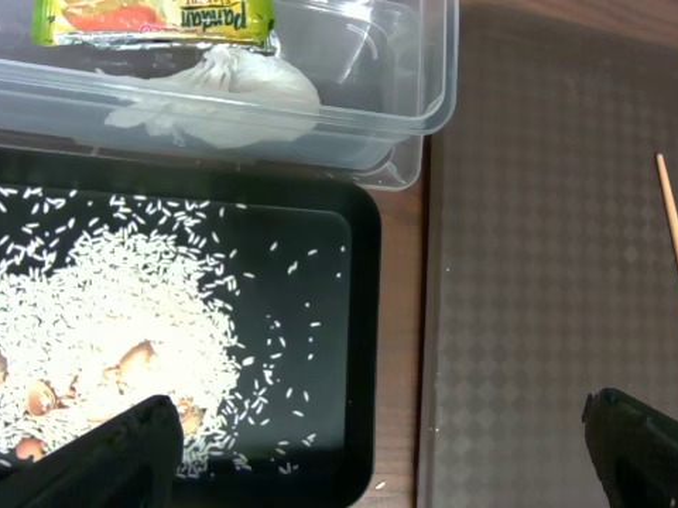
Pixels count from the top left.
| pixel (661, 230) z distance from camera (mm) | 351 |
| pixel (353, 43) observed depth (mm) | 327 |
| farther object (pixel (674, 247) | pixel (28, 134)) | pixel (674, 247) |
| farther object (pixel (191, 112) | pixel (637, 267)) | pixel (637, 267) |
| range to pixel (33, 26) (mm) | 277 |
